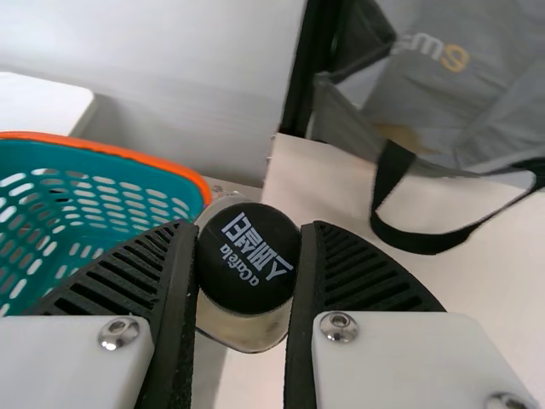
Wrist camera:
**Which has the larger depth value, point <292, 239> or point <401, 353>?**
point <292, 239>

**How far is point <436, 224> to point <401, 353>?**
approximately 41.9cm

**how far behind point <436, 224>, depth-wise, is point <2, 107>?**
approximately 15.3cm

